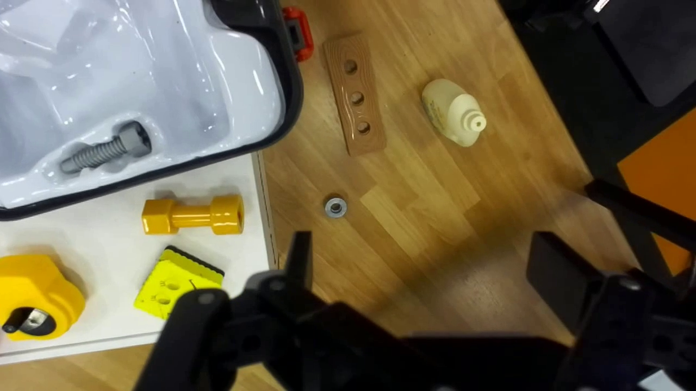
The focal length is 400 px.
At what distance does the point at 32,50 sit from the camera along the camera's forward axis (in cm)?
22.4

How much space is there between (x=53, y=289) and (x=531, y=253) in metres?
0.319

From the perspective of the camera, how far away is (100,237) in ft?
1.013

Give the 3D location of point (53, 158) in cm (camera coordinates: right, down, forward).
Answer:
(-17.4, -2.3, 23.5)

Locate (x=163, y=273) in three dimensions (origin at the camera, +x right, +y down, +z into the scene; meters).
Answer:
(-0.144, 0.059, 0.311)

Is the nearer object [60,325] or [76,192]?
[76,192]

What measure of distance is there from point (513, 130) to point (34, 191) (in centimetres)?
43.3

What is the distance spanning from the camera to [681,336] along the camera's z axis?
0.111 metres

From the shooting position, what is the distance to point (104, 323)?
341 millimetres

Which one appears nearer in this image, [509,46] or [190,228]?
[190,228]

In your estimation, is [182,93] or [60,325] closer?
[182,93]

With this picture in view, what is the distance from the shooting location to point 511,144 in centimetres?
45.3

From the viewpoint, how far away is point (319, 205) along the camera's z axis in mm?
452

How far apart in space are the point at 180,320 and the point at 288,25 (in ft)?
0.635

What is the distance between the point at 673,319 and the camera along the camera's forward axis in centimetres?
11.2

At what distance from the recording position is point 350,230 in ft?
1.545

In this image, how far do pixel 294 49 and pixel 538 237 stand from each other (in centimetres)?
17.3
